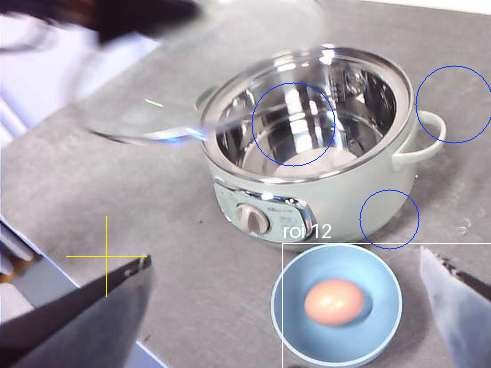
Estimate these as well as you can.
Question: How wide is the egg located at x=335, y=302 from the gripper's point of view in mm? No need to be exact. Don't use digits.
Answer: Fifty-eight millimetres.

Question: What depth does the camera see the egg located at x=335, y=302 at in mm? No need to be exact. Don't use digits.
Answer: Three hundred eighty-three millimetres.

